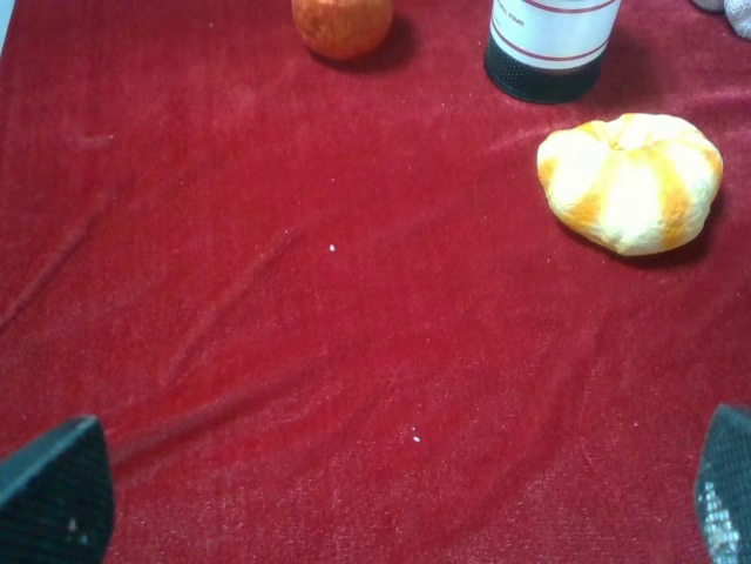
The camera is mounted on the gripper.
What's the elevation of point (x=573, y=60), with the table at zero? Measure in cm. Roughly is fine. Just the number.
4
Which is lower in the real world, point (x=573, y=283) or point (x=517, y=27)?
point (x=573, y=283)
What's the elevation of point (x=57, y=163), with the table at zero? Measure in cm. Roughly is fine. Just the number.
0
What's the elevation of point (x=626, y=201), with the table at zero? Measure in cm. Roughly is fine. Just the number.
4
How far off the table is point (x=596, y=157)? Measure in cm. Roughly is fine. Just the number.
4
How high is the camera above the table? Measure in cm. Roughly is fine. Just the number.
36
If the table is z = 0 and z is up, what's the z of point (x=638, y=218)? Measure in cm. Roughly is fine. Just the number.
3
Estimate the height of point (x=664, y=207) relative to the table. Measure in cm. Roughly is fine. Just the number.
4
